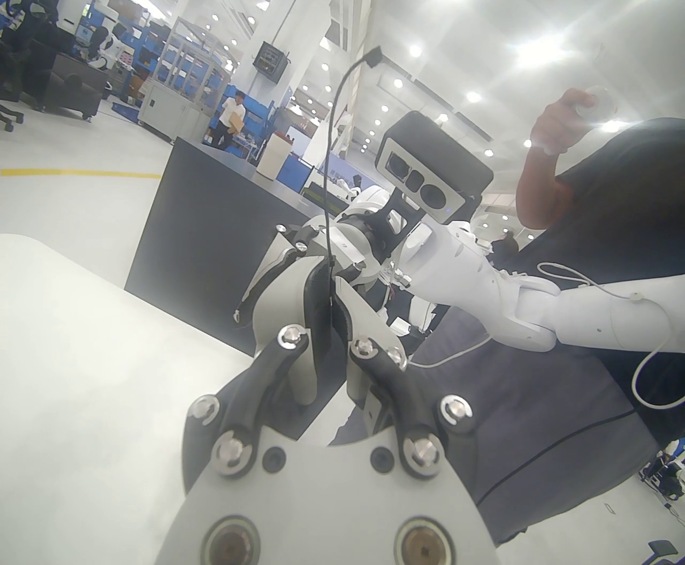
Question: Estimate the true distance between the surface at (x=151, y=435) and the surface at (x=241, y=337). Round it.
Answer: around 50 centimeters

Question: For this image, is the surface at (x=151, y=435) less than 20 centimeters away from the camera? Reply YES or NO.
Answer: NO

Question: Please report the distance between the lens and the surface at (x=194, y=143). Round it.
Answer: around 64 centimeters

